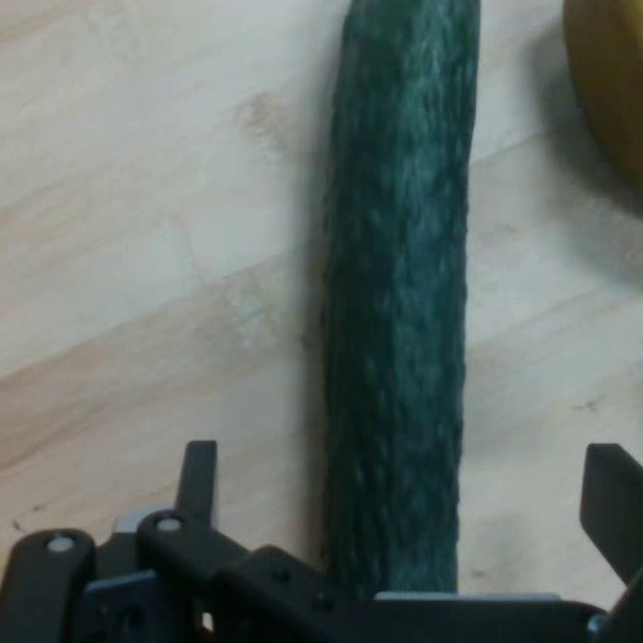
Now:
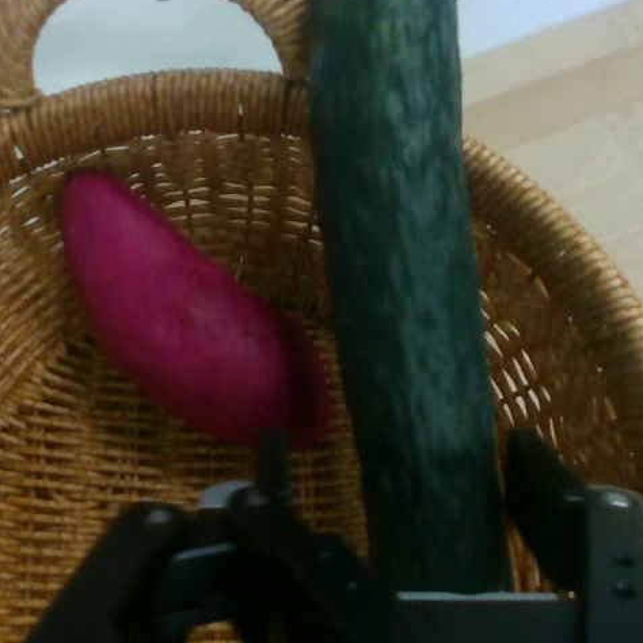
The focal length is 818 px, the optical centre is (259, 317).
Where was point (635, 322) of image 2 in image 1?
out of view
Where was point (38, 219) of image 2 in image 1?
out of view
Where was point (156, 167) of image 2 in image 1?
out of view
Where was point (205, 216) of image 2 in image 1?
out of view
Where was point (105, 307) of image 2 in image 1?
out of view
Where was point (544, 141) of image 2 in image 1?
[18, 42]
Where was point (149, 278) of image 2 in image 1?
out of view
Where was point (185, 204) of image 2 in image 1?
out of view
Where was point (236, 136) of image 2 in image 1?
out of view
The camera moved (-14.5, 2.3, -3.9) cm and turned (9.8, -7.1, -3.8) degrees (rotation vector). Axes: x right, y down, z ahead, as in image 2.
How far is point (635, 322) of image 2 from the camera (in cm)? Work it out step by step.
Match in image 1: out of view, so can't triangulate
Depth by eye ≈ 20.6 cm
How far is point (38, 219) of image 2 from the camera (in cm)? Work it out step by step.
Match in image 1: out of view, so can't triangulate
Depth by eye ≈ 27.6 cm
